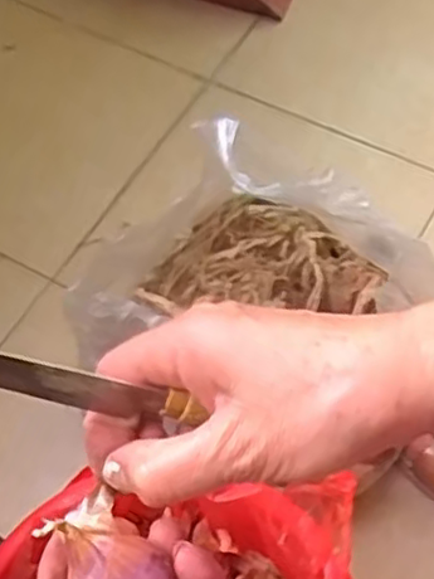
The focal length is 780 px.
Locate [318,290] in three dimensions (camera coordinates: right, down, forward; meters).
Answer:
(0.081, 0.001, 0.622)

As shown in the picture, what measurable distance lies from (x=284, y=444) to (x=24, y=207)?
66.5cm

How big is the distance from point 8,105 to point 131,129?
147 millimetres

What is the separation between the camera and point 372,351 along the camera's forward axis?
234 mm

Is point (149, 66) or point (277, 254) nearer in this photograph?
point (277, 254)

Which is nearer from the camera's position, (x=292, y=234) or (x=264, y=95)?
(x=292, y=234)

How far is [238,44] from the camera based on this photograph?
932mm

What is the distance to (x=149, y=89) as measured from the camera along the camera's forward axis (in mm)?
915

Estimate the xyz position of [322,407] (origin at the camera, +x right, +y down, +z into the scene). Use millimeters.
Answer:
(32, 35, 232)

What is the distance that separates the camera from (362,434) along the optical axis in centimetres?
23.1

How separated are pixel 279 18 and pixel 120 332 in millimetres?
549

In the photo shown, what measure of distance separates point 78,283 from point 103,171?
31.4 centimetres

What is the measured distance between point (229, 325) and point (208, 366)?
0.015m

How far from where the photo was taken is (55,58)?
3.129 ft

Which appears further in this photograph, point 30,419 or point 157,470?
point 30,419

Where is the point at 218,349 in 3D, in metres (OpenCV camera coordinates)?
(0.000, 0.019, 0.248)

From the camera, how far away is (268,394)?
23.9cm

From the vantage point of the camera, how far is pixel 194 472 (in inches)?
9.53

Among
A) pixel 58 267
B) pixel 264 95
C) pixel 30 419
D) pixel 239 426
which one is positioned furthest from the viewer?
pixel 264 95

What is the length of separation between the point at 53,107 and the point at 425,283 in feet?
1.722

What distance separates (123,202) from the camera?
831 mm

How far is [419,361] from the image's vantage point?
0.762 ft

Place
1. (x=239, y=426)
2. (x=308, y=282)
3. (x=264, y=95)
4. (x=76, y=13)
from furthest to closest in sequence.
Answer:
(x=76, y=13) → (x=264, y=95) → (x=308, y=282) → (x=239, y=426)
